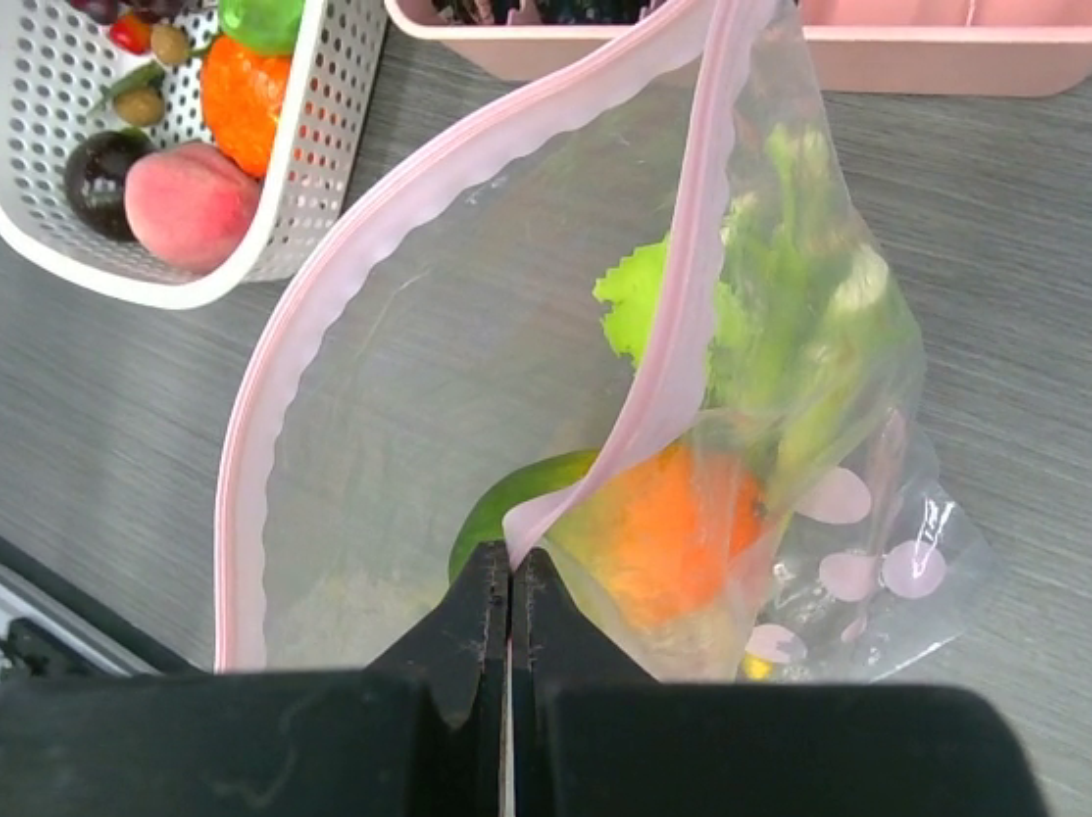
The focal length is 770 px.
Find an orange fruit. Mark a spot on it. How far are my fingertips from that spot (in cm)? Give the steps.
Where the fingertips would meet: pixel (513, 562), depth ≈ 14.9 cm
Orange fruit: pixel (244, 83), depth ≈ 39.0 cm
Ahead = object depth - fingertip depth = 39.0 - 14.9 = 24.1 cm
Right of the fingertips ≈ -14.3 cm
Down from the fingertips ≈ -21.6 cm
Distance = √(ahead² + right² + down²) = √(24.1² + (-14.3)² + (-21.6)²) = 35.4 cm
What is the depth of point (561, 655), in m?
0.089
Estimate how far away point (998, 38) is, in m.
0.257
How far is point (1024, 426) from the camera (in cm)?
33.5
